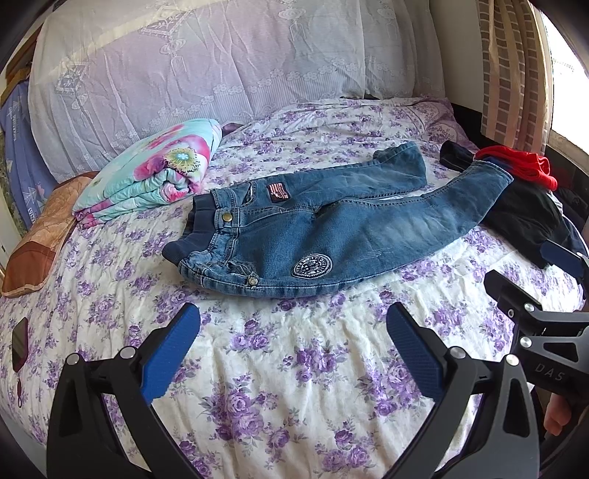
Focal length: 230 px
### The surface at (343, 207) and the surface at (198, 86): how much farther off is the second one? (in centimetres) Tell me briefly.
Looks like 27.3 cm.

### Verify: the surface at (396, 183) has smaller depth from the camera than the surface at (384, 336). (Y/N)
N

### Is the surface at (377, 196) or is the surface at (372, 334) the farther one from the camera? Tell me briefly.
The surface at (377, 196) is further away.

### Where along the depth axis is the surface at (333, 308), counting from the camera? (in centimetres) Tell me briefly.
Roughly 24.8 cm.

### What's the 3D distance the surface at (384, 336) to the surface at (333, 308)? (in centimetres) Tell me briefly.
About 6.6 cm, straight-line.

